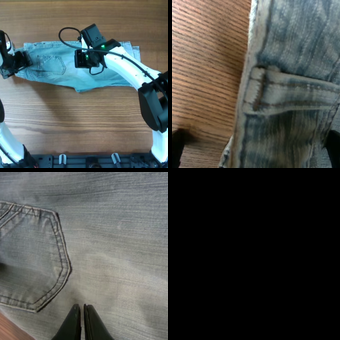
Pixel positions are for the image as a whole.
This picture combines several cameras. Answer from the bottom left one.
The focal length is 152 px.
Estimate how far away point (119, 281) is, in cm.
13.5
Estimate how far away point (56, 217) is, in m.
0.151
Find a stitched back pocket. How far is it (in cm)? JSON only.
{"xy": [21, 260], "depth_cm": 17.1}
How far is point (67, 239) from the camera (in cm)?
15.0
